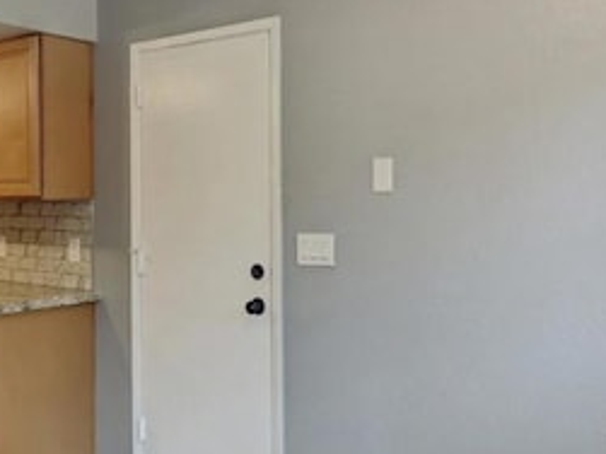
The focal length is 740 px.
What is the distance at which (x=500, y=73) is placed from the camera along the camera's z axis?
93.1 inches

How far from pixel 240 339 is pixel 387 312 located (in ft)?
2.37

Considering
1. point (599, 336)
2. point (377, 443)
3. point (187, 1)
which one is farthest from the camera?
point (187, 1)

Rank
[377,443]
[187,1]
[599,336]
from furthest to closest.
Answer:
[187,1]
[377,443]
[599,336]

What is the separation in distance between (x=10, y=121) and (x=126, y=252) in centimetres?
82

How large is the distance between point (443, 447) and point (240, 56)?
5.57 ft

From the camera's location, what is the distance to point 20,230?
3.95 metres

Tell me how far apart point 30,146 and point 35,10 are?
60 cm

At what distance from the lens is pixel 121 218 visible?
3.48m

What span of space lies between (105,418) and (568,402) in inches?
87.9

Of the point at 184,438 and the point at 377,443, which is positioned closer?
the point at 377,443

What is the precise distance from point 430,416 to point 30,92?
2.28 m

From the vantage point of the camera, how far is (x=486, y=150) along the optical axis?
94.7 inches

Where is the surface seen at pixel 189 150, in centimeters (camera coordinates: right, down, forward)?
(-49, -33, 321)

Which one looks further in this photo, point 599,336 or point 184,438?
point 184,438

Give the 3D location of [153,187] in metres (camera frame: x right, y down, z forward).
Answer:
(-0.67, -0.18, 3.35)

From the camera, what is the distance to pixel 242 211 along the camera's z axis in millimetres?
3035

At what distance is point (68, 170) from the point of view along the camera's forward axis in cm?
349

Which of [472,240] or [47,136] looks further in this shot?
[47,136]

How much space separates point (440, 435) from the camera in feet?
8.26

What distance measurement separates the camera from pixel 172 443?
3308 mm

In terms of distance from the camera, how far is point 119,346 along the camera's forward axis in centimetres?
350

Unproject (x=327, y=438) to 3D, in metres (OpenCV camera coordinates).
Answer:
(0.09, 0.80, 2.80)
